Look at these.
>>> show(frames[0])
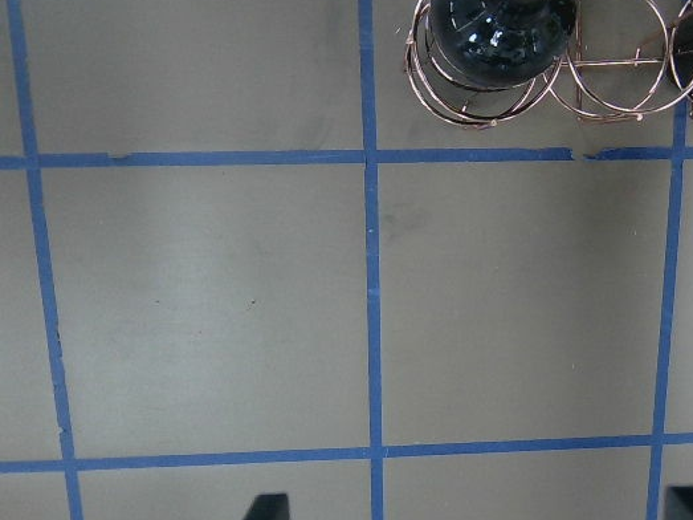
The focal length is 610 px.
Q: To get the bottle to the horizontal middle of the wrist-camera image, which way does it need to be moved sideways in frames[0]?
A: left
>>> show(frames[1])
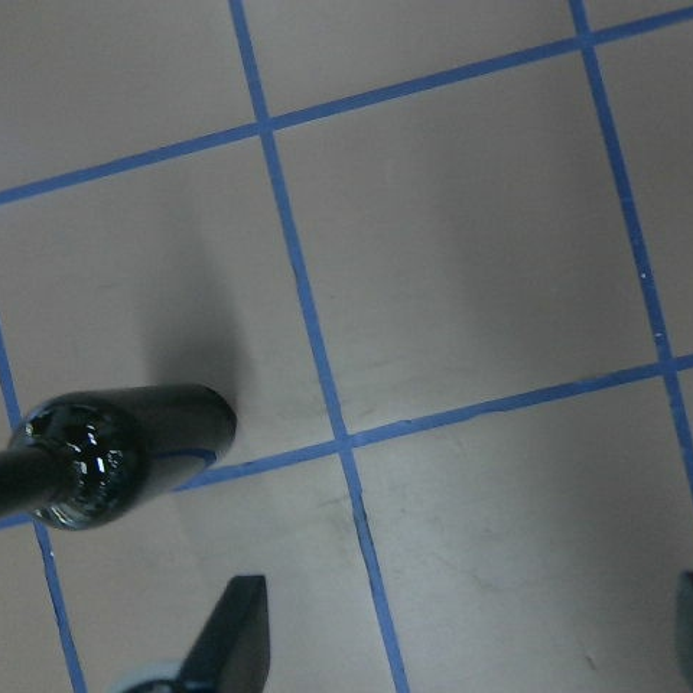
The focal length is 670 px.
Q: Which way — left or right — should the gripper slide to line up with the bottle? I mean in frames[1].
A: left
